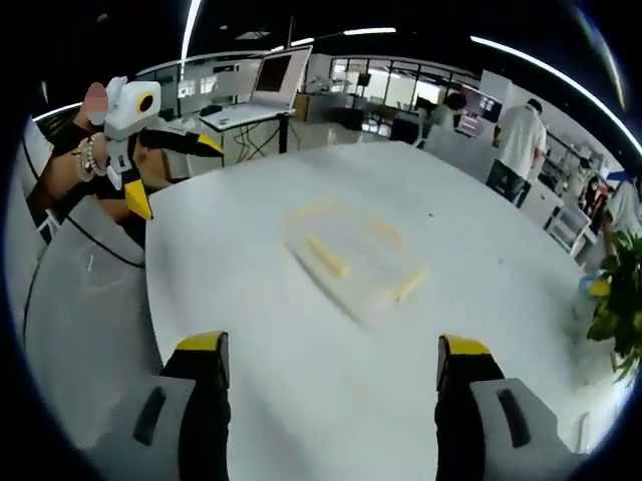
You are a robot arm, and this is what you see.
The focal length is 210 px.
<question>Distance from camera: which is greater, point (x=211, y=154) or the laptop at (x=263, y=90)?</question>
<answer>The laptop at (x=263, y=90)</answer>
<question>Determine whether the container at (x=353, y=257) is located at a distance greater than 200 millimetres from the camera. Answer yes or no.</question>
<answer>Yes</answer>
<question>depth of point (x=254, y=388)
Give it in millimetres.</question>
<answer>180 millimetres</answer>
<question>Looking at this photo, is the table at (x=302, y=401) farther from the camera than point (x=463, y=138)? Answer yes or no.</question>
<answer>No</answer>
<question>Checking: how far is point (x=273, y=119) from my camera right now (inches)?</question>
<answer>22.7 inches</answer>
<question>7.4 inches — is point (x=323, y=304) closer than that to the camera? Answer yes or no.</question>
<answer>No</answer>
